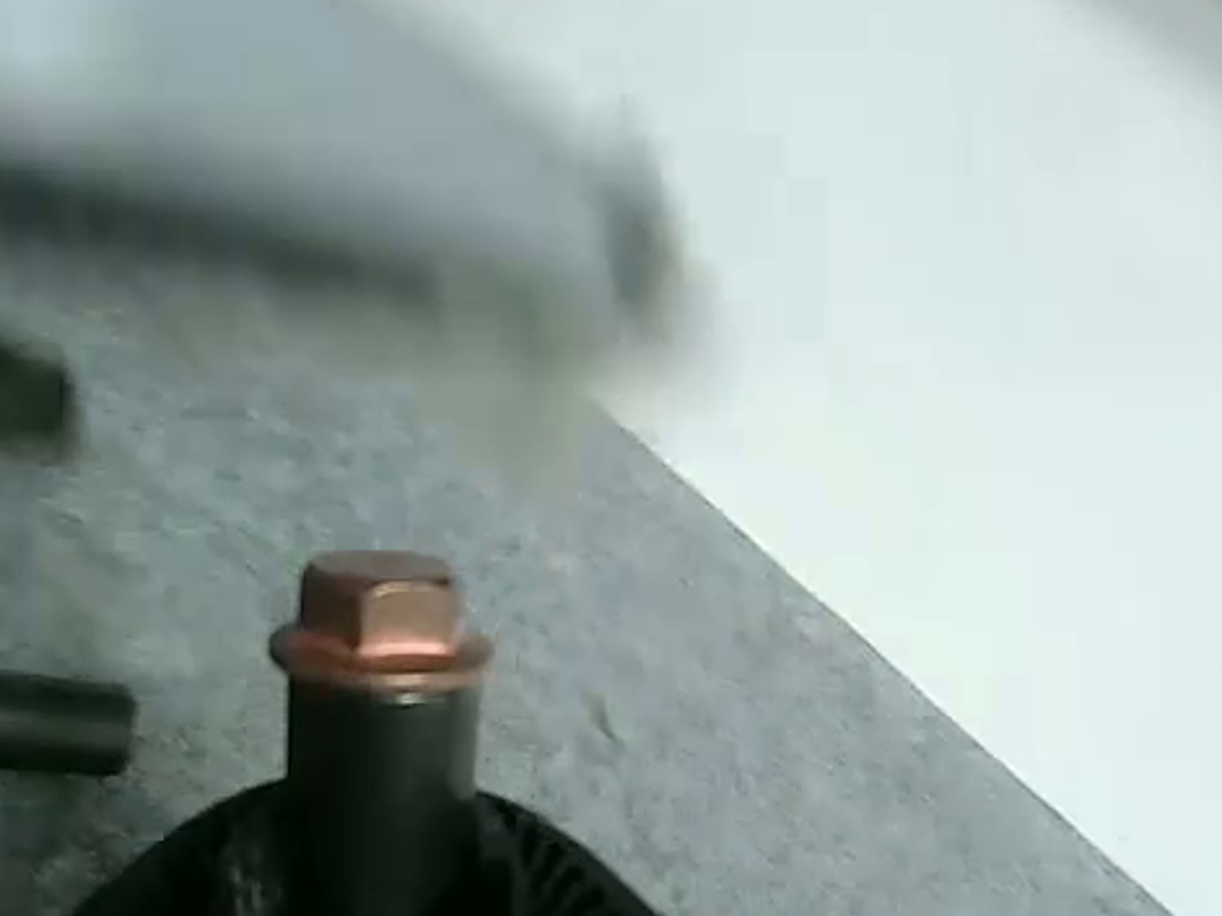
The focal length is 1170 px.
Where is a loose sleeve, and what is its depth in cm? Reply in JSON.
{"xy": [29, 722], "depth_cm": 20.4}
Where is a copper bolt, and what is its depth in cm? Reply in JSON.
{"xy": [380, 621], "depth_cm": 11.0}
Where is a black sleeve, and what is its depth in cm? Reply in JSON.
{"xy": [374, 787], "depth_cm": 10.9}
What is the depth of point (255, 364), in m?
0.348
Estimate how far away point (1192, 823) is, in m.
0.391
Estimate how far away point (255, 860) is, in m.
0.110
